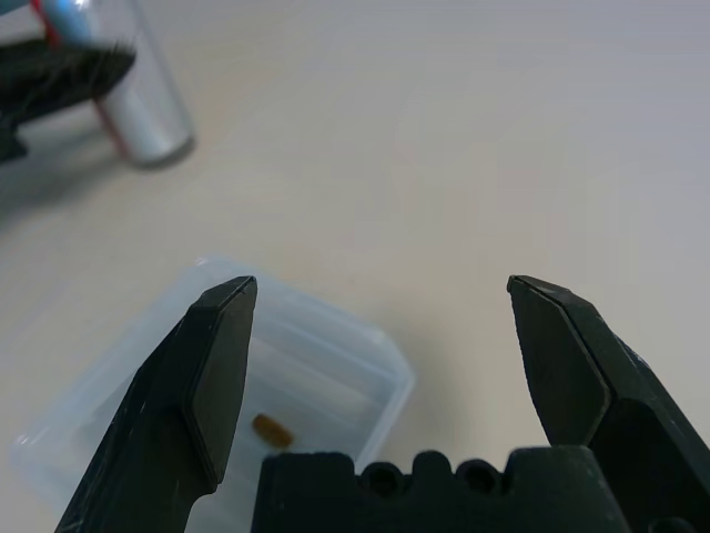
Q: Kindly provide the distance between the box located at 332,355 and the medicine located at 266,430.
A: 4.5 cm
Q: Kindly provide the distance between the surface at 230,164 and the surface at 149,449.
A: 27.8 cm
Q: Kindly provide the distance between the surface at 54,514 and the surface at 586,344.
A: 20.2 cm
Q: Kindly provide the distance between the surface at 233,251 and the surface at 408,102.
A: 18.9 cm
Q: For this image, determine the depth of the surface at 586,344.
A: 8.8 cm
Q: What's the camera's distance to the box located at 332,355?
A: 21.0 cm
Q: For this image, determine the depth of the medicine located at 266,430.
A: 19.1 cm
